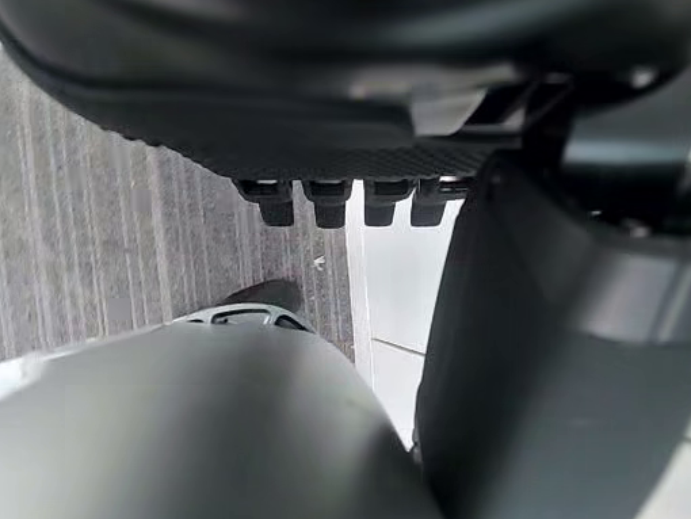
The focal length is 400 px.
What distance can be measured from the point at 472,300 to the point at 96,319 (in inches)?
24.40

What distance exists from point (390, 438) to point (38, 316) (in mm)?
619

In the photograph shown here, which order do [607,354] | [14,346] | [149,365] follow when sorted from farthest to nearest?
[14,346] → [149,365] → [607,354]

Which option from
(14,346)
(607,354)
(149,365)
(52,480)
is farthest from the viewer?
(14,346)

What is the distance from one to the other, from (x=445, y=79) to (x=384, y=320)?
449mm

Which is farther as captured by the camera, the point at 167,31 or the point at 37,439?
the point at 37,439

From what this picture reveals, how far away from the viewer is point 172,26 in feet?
0.171

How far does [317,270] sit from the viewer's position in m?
0.641

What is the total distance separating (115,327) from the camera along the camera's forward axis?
561mm

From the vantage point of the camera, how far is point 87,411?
0.090 meters

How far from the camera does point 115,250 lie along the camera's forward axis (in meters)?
0.566

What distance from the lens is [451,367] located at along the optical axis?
62mm

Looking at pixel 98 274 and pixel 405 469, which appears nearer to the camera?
pixel 405 469

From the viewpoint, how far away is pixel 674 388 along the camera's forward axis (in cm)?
4.5

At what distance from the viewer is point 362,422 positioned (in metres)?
0.090

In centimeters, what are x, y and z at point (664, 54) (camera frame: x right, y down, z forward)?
(3.5, -2.2, 4.6)

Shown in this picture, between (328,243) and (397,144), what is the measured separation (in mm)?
581

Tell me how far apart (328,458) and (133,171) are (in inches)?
23.63

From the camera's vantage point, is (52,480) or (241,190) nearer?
(52,480)

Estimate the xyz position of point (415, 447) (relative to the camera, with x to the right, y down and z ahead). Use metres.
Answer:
(0.015, 0.040, 0.082)

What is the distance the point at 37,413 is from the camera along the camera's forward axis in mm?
92

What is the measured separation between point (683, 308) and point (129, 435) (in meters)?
0.098

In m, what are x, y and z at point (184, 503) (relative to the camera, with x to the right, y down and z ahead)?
(-0.029, 0.045, 0.070)
